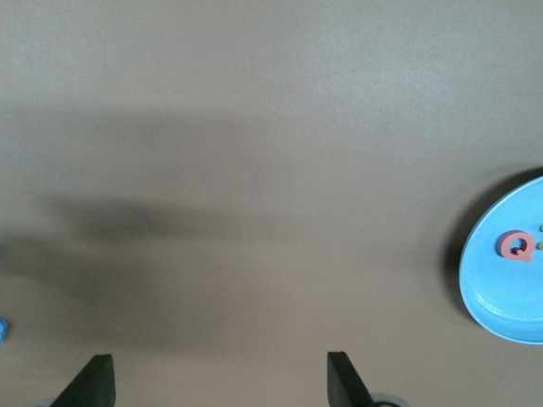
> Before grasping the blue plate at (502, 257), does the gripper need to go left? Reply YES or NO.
NO
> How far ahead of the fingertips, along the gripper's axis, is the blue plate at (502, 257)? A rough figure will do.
22 cm
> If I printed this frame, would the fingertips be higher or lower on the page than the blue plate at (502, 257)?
lower
